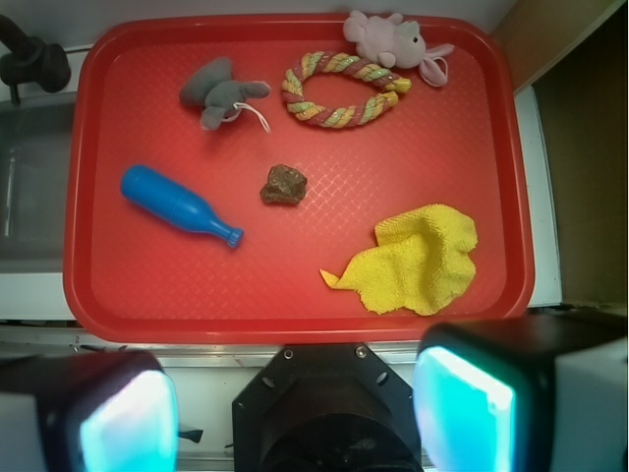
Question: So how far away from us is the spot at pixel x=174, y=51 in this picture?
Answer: About 30.2 cm.

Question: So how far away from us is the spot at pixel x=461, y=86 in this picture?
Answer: About 29.9 cm.

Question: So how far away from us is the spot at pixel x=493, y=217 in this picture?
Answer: About 28.7 cm.

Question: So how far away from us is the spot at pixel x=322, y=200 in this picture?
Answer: About 28.6 cm.

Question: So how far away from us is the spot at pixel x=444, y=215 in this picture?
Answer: About 23.7 cm.

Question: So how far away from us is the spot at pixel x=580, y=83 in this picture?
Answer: About 24.8 cm.

